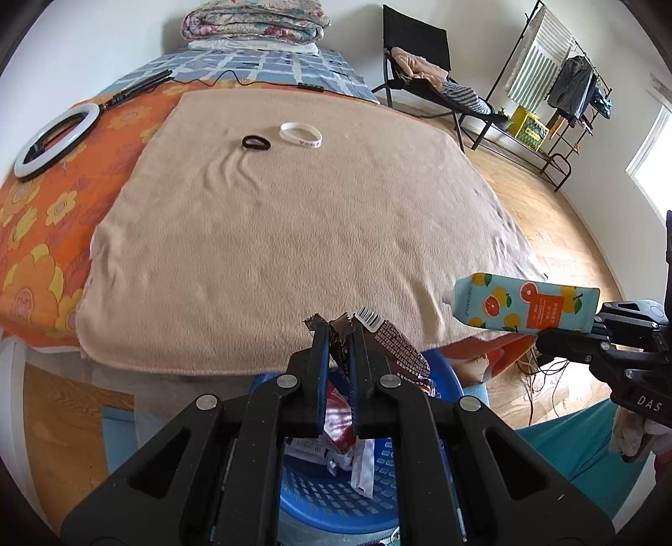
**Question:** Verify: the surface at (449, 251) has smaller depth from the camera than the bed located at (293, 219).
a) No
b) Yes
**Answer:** a

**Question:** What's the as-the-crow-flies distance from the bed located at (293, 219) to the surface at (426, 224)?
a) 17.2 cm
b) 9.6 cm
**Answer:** a

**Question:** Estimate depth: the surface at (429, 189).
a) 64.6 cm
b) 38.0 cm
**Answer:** b

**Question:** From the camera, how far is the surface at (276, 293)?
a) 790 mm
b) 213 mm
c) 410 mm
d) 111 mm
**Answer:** b

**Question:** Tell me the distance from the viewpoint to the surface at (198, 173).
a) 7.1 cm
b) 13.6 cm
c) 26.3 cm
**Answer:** c

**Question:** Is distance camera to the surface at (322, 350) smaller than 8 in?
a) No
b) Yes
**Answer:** b

